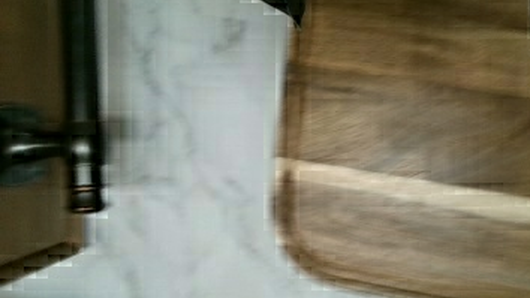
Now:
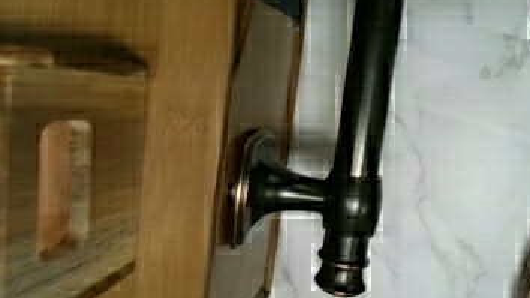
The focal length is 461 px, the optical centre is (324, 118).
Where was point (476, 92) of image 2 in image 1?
[215, 62]
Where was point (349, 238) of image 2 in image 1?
[82, 168]
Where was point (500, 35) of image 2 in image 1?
[221, 18]
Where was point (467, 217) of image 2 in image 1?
[227, 159]
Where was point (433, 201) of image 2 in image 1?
[199, 152]
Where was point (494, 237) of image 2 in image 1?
[249, 170]
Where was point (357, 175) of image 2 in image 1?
[79, 121]
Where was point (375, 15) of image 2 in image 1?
[74, 7]
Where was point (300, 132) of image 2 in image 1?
hidden
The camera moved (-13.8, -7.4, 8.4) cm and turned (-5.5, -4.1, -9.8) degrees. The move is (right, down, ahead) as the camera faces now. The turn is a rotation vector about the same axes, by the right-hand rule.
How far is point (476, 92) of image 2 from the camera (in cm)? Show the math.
Match in image 1: (215, 62)
Lens distortion: small
With the camera's turn undone = (215, 62) rotated by (5.5, 4.1, 9.8) degrees = (262, 3)
Parallax in x = 262 - 476 = -214 px
Pixels from centre = 262 - 324 = -62 px
Depth = (focal length × move right - pixels from centre × move ahead) / parallax = (461 × (-13.8) - (-62) × 8.4) / (-214) = (-6361.8 - (-520.8)) / (-214) = -5841 / (-214) = 27.3 cm
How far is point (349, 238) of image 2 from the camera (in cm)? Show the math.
Match in image 1: (82, 168)
Lens distortion: small
With the camera's turn undone = (82, 168) rotated by (5.5, 4.1, 9.8) degrees = (122, 85)
Parallax in x = 122 - 349 = -227 px
Pixels from centre = 122 - 324 = -202 px
Depth = (focal length × move right - pixels from centre × move ahead) / parallax = (461 × (-13.8) - (-202) × 8.4) / (-227) = (-6361.8 - (-1696.8)) / (-227) = -4665 / (-227) = 20.6 cm
